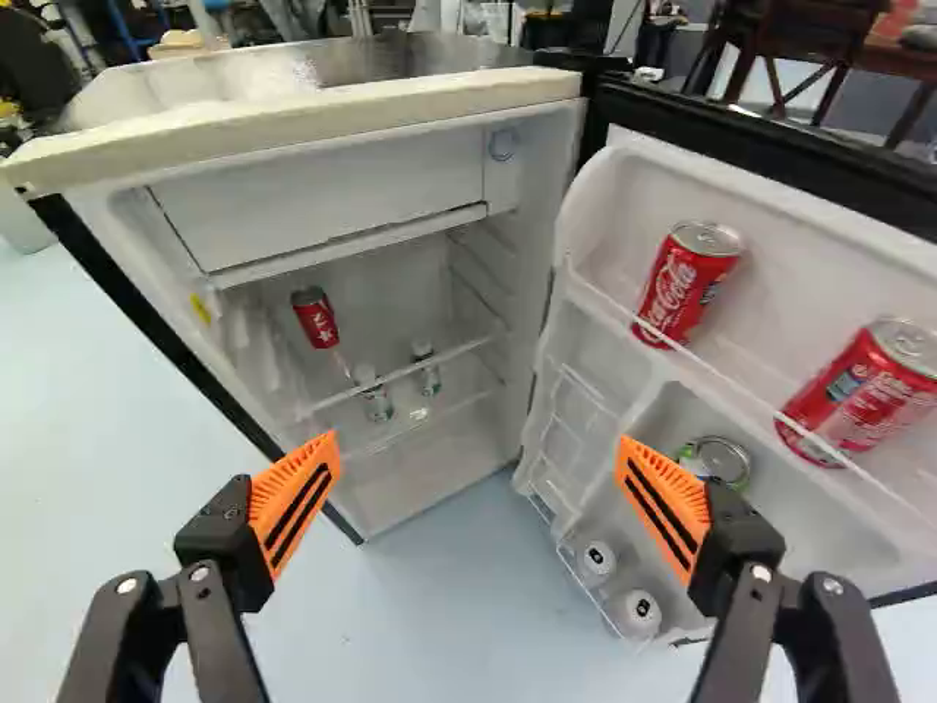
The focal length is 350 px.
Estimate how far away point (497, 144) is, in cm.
41.6
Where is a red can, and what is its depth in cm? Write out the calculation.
Position in the image: (312, 317)
Opposite edges: (304, 288), (330, 347)
Span in pixels = √((330 - 304)² + (347 - 288)²) = 64 px
True span ≈ 10.9 cm
Depth = focal length × true span / span in pixels = 350 × 10.9 / 64 = 59.6 cm
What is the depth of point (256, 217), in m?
0.340
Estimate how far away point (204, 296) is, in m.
0.357
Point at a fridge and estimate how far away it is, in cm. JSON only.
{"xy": [331, 128], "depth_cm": 25.7}
